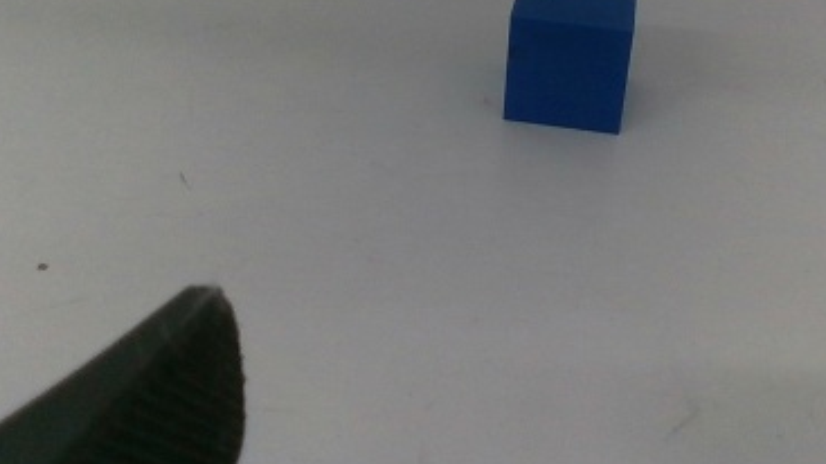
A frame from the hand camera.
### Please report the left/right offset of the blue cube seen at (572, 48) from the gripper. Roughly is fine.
Right 2 centimeters

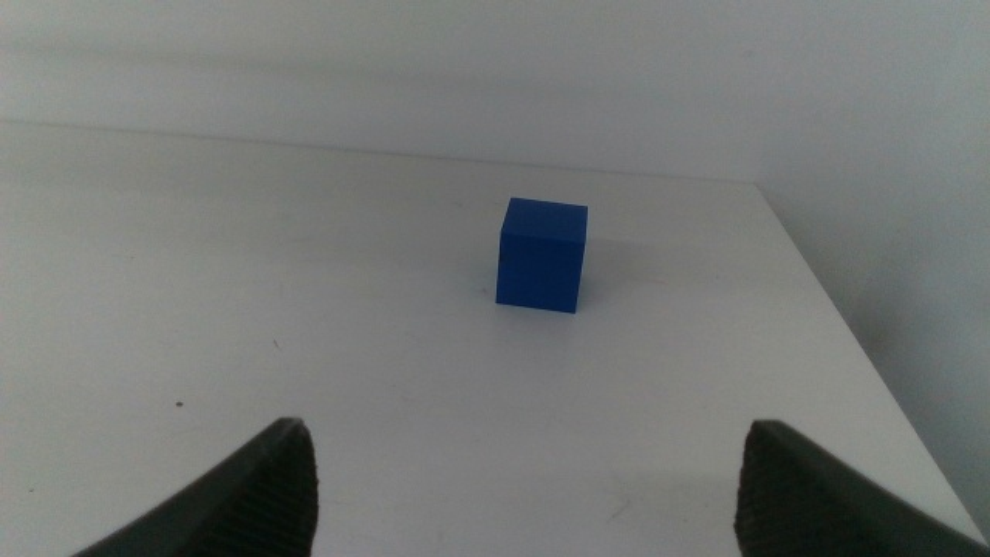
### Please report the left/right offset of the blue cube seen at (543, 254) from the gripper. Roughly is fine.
Right 2 centimeters

